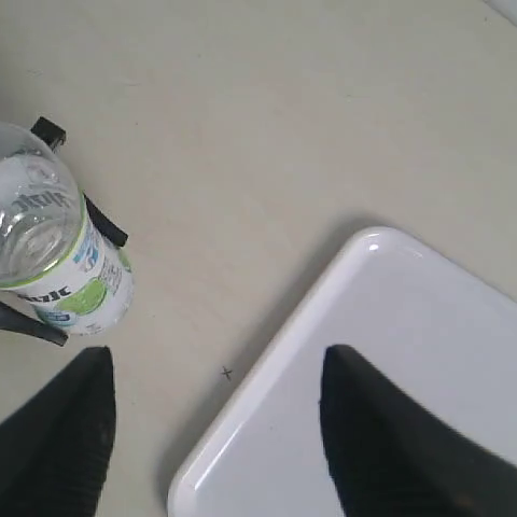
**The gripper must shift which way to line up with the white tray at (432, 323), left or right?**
right

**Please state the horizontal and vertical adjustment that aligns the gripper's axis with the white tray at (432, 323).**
Right: 15.9 centimetres, down: 11.9 centimetres.

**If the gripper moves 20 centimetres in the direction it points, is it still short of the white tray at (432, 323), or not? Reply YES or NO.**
YES.

